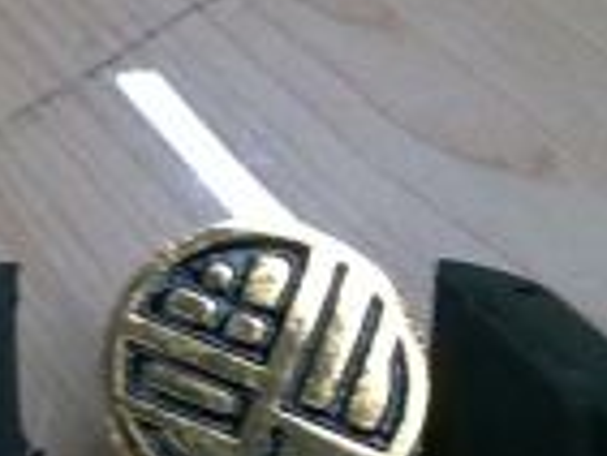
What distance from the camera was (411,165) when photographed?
142 millimetres

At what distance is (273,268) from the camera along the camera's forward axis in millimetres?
98

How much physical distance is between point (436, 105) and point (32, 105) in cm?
6.1

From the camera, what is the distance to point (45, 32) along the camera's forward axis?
144 mm

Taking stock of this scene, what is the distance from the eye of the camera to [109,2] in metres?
0.148

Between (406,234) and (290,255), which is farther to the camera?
(406,234)

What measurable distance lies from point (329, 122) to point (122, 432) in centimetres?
6.8

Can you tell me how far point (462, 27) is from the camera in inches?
6.15

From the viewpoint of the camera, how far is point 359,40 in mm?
152

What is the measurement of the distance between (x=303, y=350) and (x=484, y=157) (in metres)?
0.061

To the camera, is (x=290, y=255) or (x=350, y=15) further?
(x=350, y=15)

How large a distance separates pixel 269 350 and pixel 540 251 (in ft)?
0.191

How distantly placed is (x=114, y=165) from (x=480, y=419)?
6.9cm

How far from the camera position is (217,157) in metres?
0.138

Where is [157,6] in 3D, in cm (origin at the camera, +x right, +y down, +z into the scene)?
(-2.4, -3.5, 15.0)

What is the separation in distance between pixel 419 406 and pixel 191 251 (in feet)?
0.095

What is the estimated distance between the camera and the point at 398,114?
14.6 cm

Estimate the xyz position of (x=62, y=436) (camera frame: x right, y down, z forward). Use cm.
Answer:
(-3.0, 2.6, 11.4)

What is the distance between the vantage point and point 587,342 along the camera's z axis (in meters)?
0.083

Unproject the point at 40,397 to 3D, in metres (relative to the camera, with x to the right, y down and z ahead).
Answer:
(-0.034, 0.022, 0.116)

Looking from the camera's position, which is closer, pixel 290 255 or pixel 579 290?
pixel 290 255
